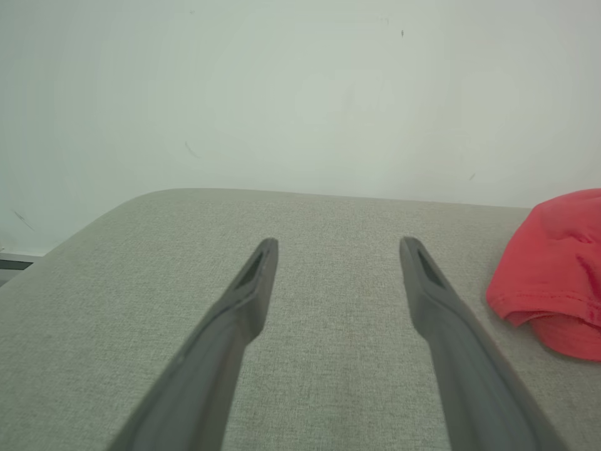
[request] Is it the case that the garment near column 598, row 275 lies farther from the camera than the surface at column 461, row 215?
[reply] no
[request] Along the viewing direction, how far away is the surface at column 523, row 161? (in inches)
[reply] 22.1 in from the camera.
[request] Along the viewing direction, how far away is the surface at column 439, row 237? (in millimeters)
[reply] Looks like 341 mm.
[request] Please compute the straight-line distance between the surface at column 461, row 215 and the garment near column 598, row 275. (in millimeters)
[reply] approx 215 mm
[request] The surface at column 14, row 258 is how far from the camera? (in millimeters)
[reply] It's about 800 mm away.
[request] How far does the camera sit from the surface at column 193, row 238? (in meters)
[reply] Roughly 0.354 m from the viewpoint.
